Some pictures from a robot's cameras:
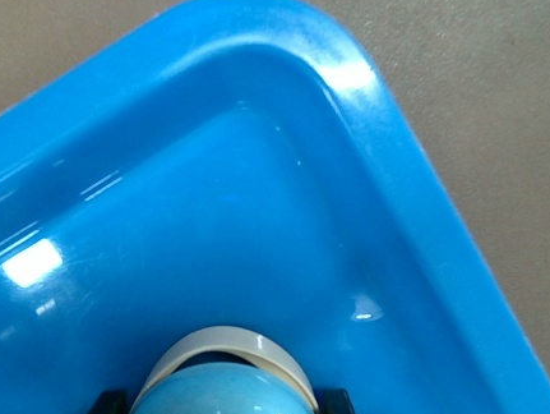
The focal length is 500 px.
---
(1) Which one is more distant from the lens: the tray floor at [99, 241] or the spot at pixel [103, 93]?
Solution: The tray floor at [99, 241].
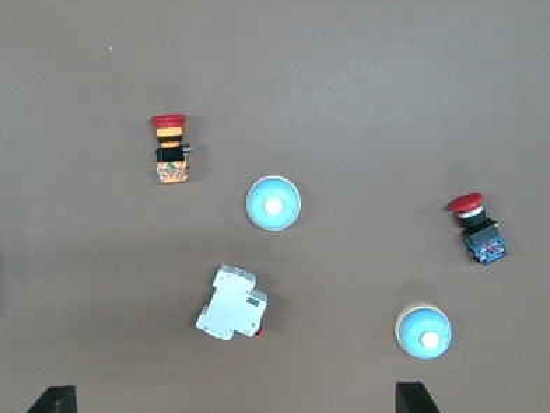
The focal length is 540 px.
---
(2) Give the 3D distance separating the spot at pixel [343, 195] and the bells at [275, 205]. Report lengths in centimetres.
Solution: ~9.1 cm.
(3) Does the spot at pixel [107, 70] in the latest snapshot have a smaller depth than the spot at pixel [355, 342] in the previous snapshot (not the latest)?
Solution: No.
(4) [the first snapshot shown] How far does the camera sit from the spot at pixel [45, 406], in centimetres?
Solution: ~15.1 cm.
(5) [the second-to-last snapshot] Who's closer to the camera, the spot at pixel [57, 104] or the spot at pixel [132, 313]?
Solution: The spot at pixel [57, 104].
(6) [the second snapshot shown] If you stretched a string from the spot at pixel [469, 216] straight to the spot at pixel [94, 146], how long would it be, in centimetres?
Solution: ~44.4 cm.
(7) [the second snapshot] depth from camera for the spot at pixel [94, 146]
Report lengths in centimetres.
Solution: ~64.0 cm.
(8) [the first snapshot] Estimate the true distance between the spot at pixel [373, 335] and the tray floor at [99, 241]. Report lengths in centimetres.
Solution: ~9.0 cm.
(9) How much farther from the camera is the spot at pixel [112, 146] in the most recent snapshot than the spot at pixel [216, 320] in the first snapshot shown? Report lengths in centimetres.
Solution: 48.8 cm.
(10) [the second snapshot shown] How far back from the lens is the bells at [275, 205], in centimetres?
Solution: ~60.4 cm.
